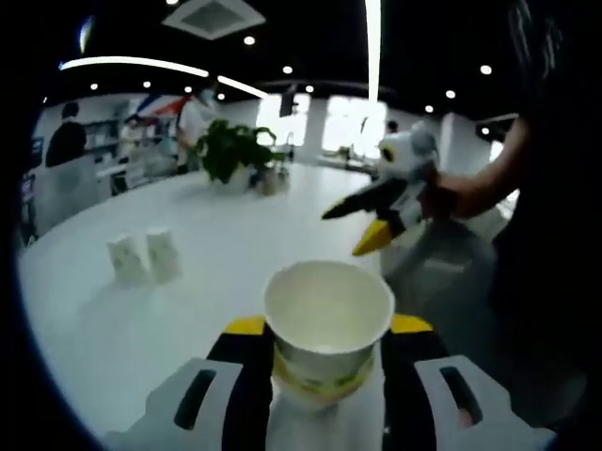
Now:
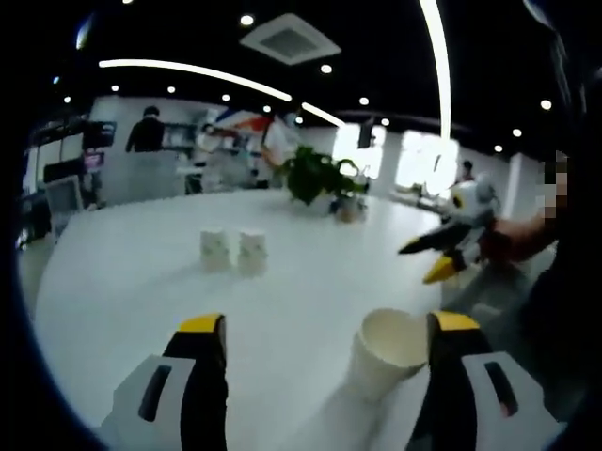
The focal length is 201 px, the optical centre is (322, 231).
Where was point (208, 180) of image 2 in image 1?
[132, 176]
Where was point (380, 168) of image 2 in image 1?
[305, 135]
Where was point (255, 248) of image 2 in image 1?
[163, 248]
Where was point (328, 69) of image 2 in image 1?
[251, 41]
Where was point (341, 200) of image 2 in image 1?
[261, 172]
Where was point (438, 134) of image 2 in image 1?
[366, 97]
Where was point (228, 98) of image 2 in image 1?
[148, 84]
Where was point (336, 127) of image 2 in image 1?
[259, 99]
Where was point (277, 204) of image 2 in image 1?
[194, 188]
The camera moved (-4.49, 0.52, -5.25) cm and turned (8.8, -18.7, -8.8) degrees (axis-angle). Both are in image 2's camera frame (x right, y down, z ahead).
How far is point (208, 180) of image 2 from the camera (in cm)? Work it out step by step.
In image 1: (132, 176)
Lens distortion: too large to triangulate
Estimated depth ~ 231.6 cm
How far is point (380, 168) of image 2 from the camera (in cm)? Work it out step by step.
In image 1: (305, 135)
Lens distortion: too large to triangulate
Estimated depth ~ 486.4 cm
